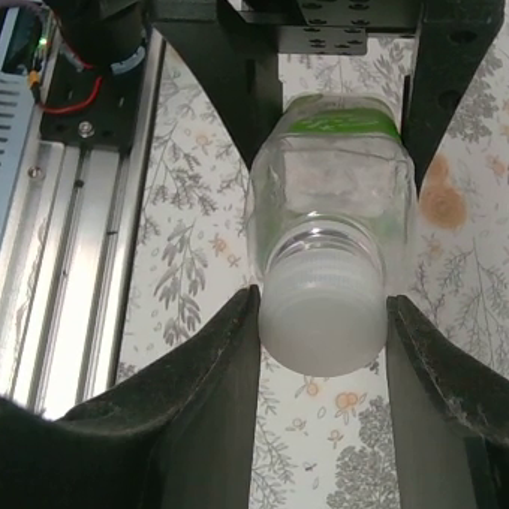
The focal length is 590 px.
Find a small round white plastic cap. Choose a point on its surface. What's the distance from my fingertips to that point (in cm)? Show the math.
Where the fingertips would meet: pixel (325, 307), depth ≈ 14.9 cm
Small round white plastic cap: pixel (324, 294), depth ≈ 13.9 cm
Ahead = object depth - fingertip depth = 13.9 - 14.9 = -1.0 cm
Right of the fingertips ≈ 0.0 cm
Down from the fingertips ≈ -0.4 cm
Straight-line distance = √(ahead² + right² + down²) = √((-1.0)² + 0.0² + (-0.4)²) = 1.1 cm
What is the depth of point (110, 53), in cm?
46.9
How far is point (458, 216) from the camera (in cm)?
52.6
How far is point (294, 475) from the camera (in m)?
0.406
